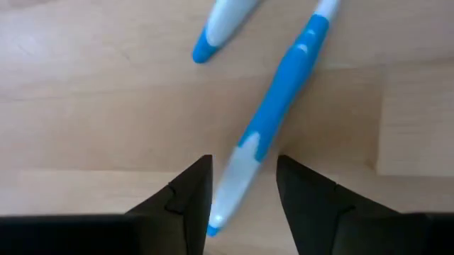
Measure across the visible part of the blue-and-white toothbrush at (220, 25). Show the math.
Actual size ≈ 1.2 cm
Edge pixels: (209, 16), (232, 34)
Size in pixels = sqrt((232 - 209)^2 + (34 - 16)^2) = 29 px
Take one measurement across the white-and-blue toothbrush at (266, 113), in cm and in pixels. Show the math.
Actual size ≈ 1.0 cm
Edge pixels: (258, 109), (281, 121)
Size in pixels = sqrt((281 - 258)^2 + (121 - 109)^2) = 26 px
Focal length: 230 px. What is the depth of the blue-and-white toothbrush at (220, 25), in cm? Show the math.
Depth = focal length * actual size / size in pixels = 230 * 1.2 / 29 = 9.5 cm
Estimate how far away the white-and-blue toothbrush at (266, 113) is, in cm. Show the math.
Depth = focal length * actual size / size in pixels = 230 * 1.0 / 26 = 8.8 cm
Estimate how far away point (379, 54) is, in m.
0.084
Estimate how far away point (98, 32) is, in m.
0.109
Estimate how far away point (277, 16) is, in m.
0.088
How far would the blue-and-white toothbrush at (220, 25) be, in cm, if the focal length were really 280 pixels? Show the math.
Depth = focal length * actual size / size in pixels = 280 * 1.2 / 29 = 11.6 cm
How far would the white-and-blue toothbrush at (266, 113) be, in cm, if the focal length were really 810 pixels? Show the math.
Depth = focal length * actual size / size in pixels = 810 * 1.0 / 26 = 31.2 cm
